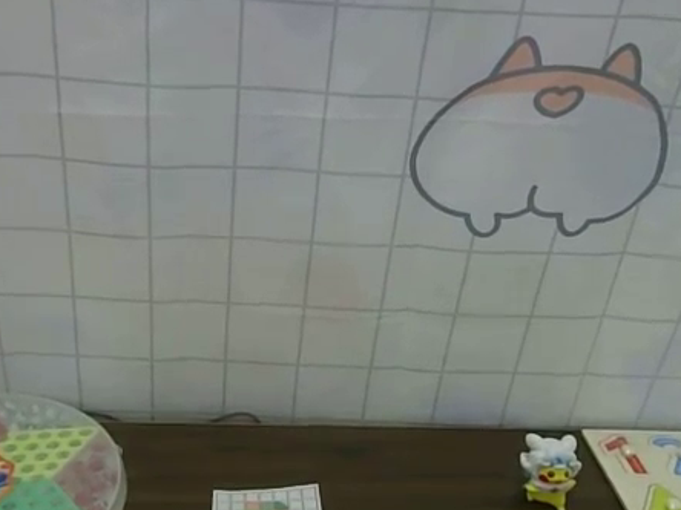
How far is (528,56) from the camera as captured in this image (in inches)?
23.70

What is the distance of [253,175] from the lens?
63.8cm

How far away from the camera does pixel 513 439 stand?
2.485 feet

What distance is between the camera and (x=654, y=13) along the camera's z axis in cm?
58.8

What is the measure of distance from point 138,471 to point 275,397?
157mm

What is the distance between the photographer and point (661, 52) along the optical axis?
604mm

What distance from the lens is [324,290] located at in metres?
0.691

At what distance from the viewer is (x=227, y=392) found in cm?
74.4

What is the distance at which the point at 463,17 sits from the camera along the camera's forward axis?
0.587m

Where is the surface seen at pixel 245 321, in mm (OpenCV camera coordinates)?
(-89, 70, 708)

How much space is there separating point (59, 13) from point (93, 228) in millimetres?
191

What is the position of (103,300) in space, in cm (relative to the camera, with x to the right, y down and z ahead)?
(-21.6, 4.7, 68.5)

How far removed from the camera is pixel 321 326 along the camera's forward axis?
2.333 ft

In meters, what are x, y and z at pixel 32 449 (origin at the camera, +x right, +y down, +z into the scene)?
(-0.271, 0.190, 0.650)

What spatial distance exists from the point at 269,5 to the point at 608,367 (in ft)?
1.585
